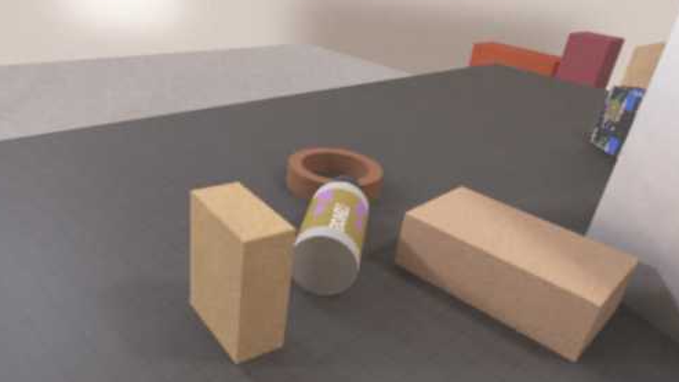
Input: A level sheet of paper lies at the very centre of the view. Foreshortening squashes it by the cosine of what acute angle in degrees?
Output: about 65°
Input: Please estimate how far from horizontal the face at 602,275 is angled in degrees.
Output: about 0°
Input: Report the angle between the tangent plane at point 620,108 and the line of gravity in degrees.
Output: about 0°
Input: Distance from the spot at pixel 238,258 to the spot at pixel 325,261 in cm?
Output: about 10.8 centimetres
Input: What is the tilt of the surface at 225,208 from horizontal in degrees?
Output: about 0°
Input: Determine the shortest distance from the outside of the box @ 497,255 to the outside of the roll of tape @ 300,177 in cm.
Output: about 8.6 centimetres
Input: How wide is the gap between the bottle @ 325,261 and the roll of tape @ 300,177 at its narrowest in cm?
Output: about 0.9 centimetres
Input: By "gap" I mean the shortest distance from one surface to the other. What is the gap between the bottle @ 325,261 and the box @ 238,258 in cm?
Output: about 3.9 centimetres
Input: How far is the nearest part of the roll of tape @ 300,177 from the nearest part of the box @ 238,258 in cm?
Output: about 17.6 centimetres
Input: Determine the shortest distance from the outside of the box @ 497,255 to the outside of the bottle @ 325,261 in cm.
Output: about 2.9 centimetres
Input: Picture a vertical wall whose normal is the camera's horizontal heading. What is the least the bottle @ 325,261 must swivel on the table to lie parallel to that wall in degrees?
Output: about 83°
